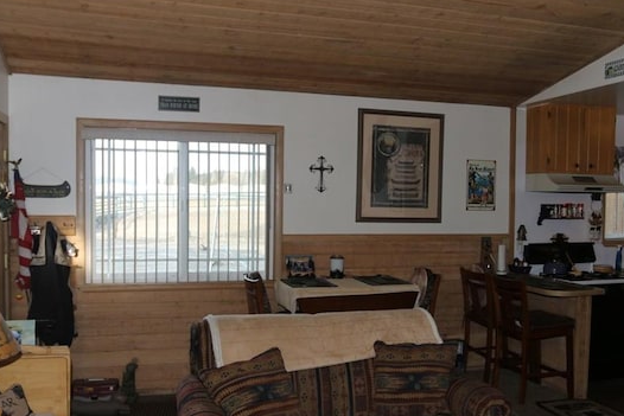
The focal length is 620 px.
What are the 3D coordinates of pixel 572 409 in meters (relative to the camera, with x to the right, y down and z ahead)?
(1.87, 1.45, 4.42)

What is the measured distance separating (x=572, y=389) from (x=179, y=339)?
3014 millimetres

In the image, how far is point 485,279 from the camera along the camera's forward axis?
4790 millimetres

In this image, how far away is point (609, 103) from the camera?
5469 mm

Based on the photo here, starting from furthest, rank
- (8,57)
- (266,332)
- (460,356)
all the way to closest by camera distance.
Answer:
(460,356) → (8,57) → (266,332)

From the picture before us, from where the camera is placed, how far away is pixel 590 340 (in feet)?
16.1

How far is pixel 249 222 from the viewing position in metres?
5.12

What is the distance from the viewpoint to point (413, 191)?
544 centimetres

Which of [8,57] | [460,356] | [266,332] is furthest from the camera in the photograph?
[460,356]

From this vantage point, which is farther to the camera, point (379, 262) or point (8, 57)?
point (379, 262)

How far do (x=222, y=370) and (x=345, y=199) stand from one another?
2594 mm

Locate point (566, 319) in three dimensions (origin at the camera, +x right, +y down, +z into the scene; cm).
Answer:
(195, 85, 472)

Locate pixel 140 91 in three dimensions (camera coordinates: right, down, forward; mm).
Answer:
(-1298, -880, 4748)

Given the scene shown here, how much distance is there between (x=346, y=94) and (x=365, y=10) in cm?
136

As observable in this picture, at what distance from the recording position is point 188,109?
4.84 m

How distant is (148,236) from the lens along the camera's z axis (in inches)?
192

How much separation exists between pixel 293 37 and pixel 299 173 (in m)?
1.26

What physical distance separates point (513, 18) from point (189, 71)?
2298 mm

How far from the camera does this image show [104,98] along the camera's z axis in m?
4.69

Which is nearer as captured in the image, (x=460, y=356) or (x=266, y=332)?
(x=266, y=332)

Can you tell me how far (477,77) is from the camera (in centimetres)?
504

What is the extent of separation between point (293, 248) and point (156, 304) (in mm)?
1174
